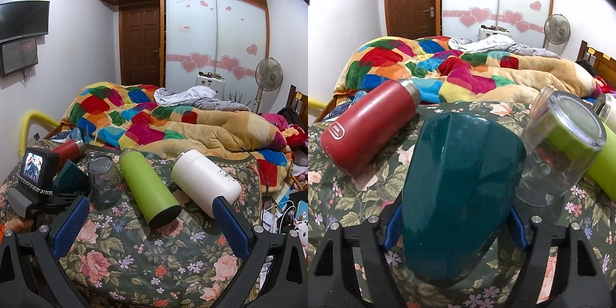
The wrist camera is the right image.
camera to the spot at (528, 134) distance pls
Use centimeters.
9.8
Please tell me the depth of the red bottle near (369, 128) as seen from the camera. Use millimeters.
114
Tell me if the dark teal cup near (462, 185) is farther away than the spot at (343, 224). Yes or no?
No.
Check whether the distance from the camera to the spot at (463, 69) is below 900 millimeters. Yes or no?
Yes.
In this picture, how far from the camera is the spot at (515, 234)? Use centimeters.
7.3
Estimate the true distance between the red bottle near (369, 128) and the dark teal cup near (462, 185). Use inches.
4.2
